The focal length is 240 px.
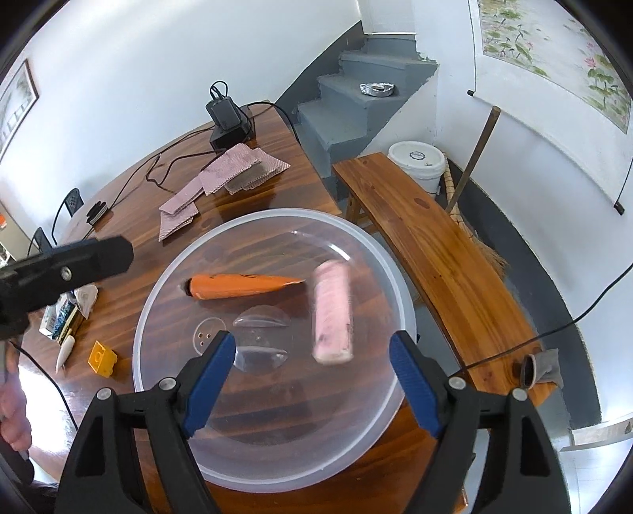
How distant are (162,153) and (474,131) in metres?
1.25

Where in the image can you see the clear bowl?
[273,348]

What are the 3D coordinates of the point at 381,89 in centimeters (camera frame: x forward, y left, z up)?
(95.4, -35.7, 93.1)

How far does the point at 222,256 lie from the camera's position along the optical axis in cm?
22.9

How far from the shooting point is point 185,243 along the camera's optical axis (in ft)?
0.92

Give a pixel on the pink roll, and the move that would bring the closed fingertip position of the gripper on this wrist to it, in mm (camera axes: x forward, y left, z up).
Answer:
(332, 312), offset (30, -13, 8)

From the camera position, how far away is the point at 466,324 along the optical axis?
1.424 feet

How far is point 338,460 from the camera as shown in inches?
3.87

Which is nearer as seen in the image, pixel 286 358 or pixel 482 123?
pixel 286 358

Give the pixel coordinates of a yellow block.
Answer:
[102, 358]

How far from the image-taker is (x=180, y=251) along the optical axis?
0.27 metres

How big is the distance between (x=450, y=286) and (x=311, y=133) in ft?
4.12

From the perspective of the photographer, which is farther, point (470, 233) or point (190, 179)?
point (470, 233)

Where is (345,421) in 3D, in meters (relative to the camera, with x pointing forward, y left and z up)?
(0.135, -0.022, -0.097)

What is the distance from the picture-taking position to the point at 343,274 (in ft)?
0.57

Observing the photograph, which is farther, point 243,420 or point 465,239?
point 465,239

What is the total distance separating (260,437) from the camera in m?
0.14

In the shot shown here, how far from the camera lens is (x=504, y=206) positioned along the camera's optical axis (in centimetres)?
79.4

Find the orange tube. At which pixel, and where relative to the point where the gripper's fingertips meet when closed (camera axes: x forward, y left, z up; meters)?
[237,287], offset (0.065, 0.062, 0.023)

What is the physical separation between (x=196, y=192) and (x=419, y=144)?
3.876 ft

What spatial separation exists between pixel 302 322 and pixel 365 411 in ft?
0.28
